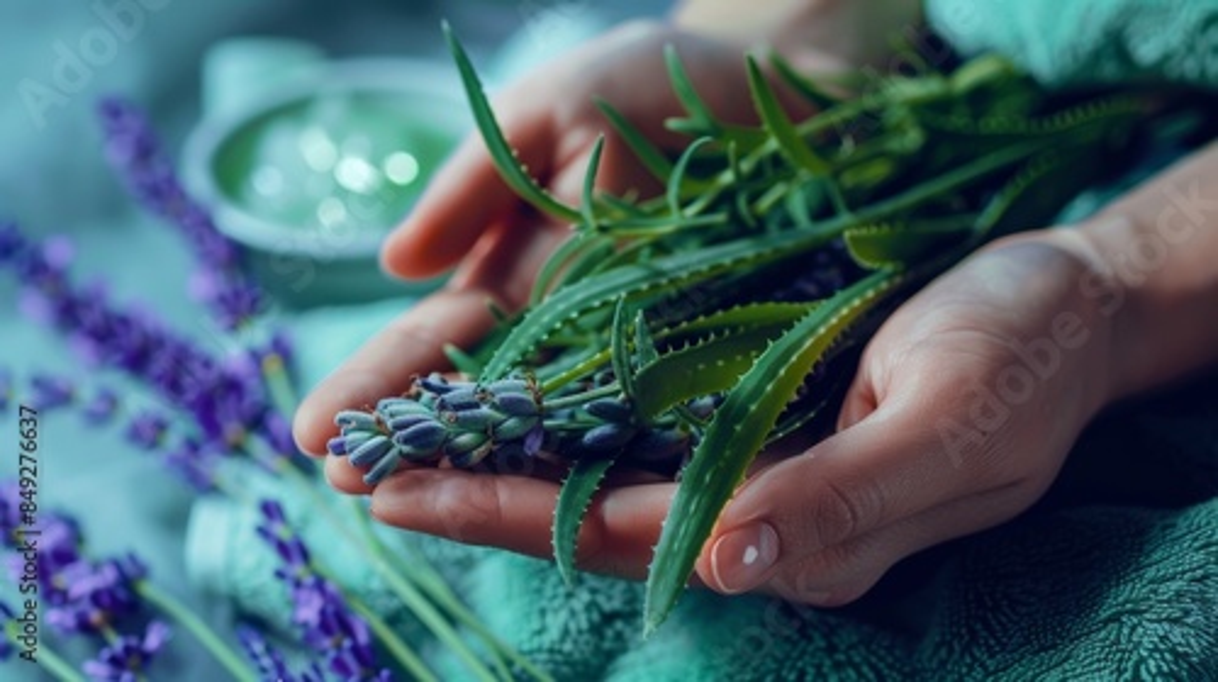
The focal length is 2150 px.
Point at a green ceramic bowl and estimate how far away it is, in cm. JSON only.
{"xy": [327, 171], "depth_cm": 70.7}
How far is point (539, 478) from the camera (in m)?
0.477
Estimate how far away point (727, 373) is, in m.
0.474
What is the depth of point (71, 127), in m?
0.758
